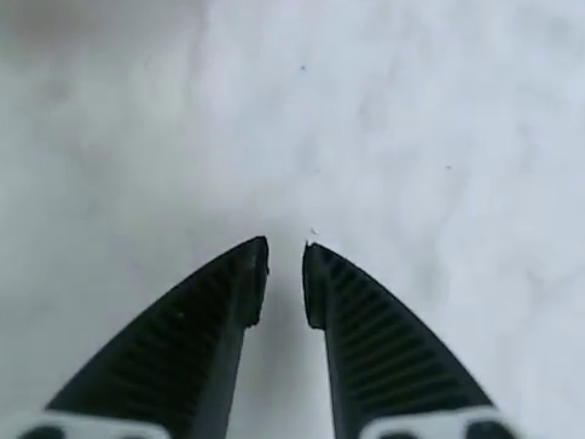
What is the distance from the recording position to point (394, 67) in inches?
6.15

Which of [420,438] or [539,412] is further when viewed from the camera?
[539,412]

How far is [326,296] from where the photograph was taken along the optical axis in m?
0.119

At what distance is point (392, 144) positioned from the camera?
0.508ft

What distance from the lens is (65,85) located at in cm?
16.7

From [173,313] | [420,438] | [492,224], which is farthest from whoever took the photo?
[492,224]

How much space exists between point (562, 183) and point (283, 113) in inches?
3.18

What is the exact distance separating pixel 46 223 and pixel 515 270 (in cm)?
13.5

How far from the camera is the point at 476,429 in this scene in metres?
0.078

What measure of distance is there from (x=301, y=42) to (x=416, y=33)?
0.034 meters

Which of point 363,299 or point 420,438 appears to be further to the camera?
point 363,299

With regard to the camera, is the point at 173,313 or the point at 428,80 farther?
the point at 428,80

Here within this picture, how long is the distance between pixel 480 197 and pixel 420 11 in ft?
0.188

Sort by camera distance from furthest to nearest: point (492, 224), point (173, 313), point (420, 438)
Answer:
point (492, 224), point (173, 313), point (420, 438)

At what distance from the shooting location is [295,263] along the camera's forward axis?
0.155 meters

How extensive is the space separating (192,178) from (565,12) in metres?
0.117

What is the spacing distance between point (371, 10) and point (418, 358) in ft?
0.346

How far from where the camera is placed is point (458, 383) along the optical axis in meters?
0.089

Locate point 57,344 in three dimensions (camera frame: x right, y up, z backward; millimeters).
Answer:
(-67, -36, -161)

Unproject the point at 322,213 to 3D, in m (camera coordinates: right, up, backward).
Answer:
(0.008, 0.002, -0.155)

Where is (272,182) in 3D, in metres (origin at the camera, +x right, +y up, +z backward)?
(-0.006, 0.011, -0.158)

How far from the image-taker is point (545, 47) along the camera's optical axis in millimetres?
152

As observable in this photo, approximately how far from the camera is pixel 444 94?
0.505 feet
